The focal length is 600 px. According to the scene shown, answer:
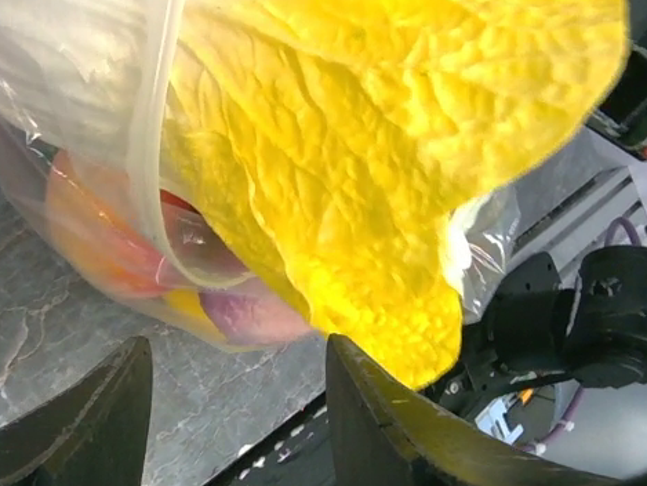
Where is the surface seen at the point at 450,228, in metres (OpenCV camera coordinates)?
(0.028, -0.003, 0.142)

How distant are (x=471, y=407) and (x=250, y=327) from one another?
0.947 ft

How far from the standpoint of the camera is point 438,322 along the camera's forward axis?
161 mm

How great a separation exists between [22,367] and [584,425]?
1.612 ft

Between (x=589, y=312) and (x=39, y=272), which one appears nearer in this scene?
(x=39, y=272)

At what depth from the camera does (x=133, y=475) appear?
113 millimetres

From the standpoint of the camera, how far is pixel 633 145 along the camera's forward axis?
0.217 metres

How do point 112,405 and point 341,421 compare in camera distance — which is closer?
point 112,405

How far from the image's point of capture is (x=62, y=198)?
0.193 meters

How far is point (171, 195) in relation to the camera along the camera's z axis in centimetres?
17.8

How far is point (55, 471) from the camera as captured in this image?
67mm

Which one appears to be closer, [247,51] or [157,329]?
[247,51]

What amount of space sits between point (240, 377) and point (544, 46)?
0.278 meters

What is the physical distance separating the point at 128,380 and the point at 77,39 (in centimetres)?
10.1

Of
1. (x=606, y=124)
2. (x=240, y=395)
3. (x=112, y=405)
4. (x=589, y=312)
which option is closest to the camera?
(x=112, y=405)

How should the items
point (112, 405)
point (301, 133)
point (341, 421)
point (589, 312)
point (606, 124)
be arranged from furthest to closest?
1. point (589, 312)
2. point (606, 124)
3. point (301, 133)
4. point (341, 421)
5. point (112, 405)

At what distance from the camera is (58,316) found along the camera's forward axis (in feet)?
0.971

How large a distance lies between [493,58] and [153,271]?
0.130 m

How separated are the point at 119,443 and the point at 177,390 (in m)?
0.241

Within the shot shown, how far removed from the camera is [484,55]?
0.420ft

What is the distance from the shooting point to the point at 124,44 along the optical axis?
15.6cm

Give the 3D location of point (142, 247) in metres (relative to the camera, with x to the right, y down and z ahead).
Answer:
(-0.062, 0.002, 0.196)

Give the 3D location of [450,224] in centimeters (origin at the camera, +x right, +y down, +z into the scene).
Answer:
(2.8, -0.4, 14.1)
